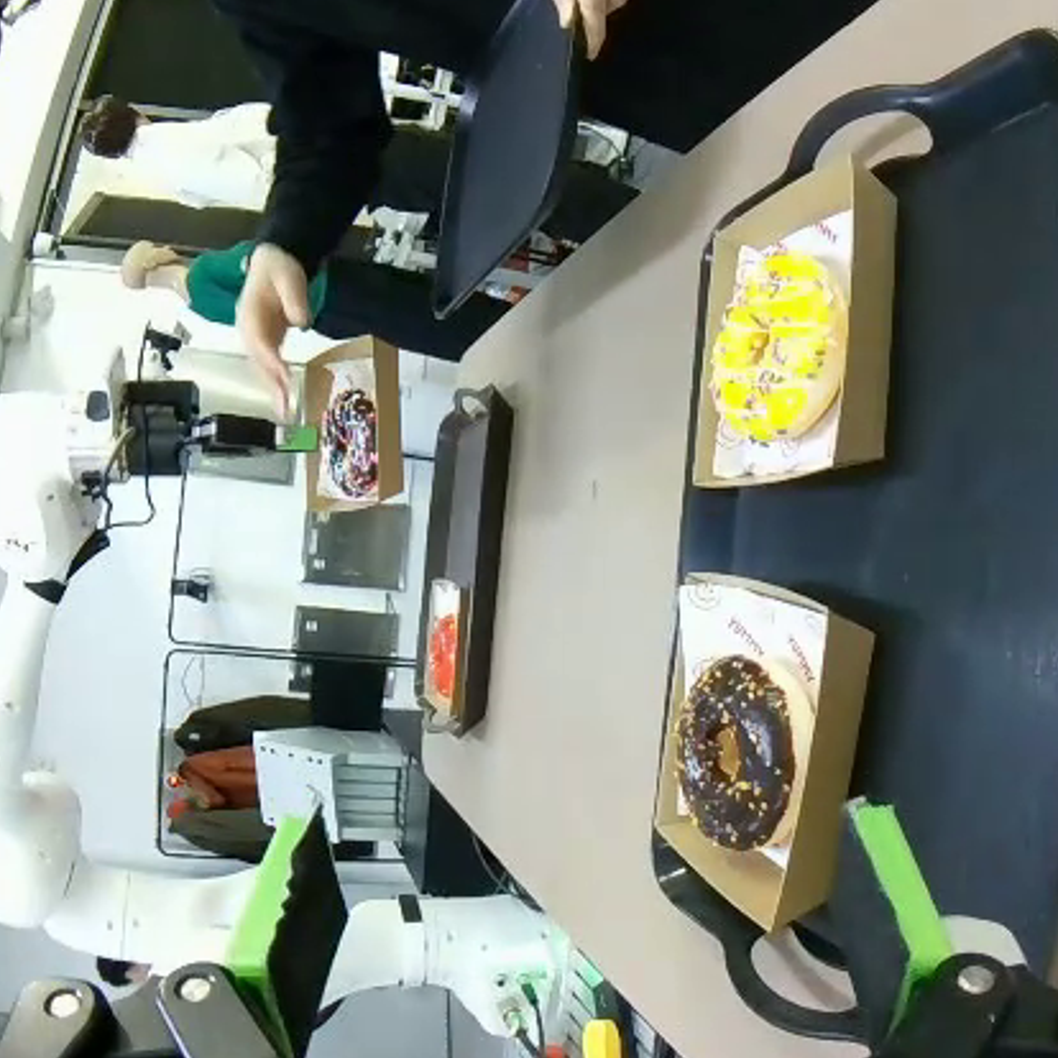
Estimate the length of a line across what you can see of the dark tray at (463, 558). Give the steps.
Real span ≈ 41.1 cm
Edge pixels: (446, 731), (478, 393)
Span in the image = √((478 − 446)² + (731 − 393)²) = 340 px
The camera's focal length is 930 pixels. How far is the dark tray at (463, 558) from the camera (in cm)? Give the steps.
Distance = focal length × real span ÷ span in the image = 930 × 41.1 ÷ 340 = 112.4 cm
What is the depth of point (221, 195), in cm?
224.4
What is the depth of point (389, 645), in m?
4.477
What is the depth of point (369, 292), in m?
2.864
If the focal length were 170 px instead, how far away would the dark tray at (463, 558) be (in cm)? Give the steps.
Distance = focal length × real span ÷ span in the image = 170 × 41.1 ÷ 340 = 20.6 cm
